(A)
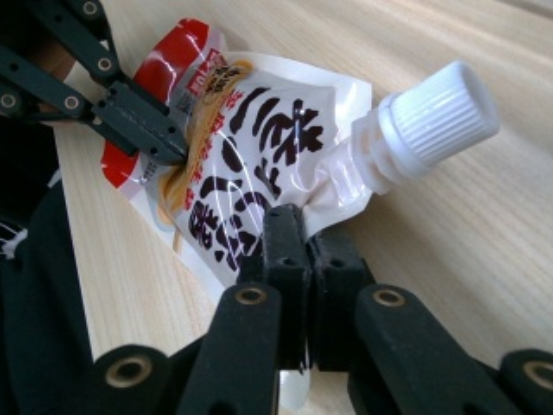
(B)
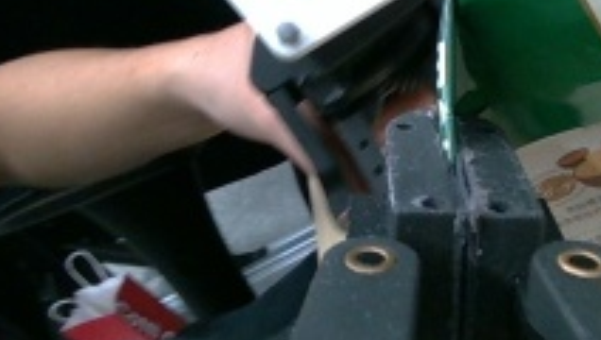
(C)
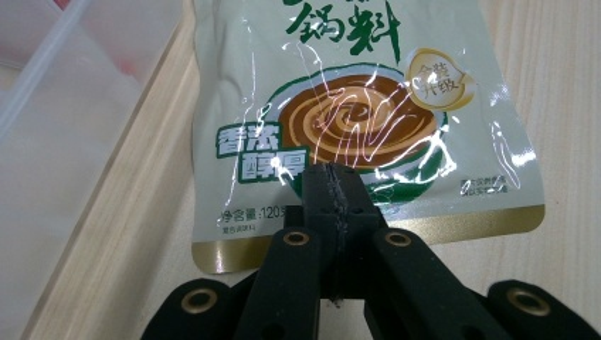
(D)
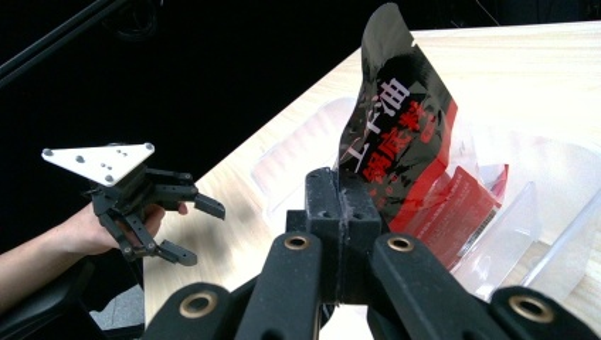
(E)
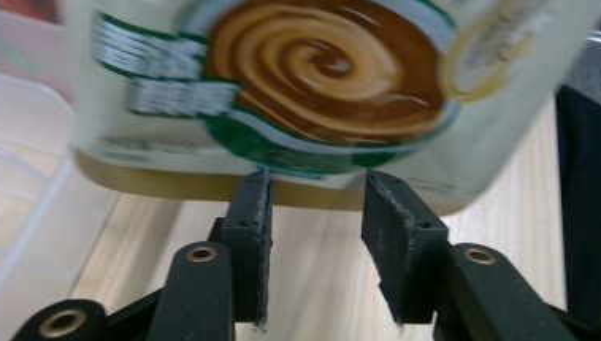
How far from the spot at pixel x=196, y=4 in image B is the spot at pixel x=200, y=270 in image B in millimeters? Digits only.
760
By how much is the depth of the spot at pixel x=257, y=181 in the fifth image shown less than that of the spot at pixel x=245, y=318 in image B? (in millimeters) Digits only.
325
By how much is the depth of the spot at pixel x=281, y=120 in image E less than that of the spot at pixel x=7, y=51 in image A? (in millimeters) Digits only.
31
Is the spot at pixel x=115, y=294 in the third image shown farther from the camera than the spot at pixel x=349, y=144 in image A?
Yep
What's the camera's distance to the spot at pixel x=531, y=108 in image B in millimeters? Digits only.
112
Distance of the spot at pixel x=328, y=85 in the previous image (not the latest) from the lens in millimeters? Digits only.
568
